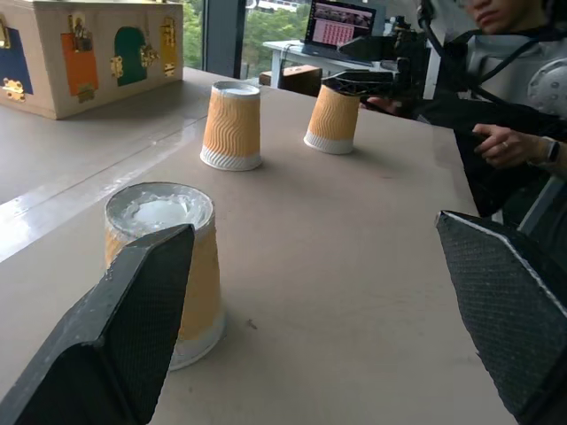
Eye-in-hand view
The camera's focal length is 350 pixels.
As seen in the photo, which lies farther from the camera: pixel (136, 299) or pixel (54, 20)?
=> Pixel (54, 20).
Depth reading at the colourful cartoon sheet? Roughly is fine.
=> I can't see the colourful cartoon sheet here.
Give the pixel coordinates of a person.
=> (498, 12)
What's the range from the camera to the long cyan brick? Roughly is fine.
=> I don't see a long cyan brick.
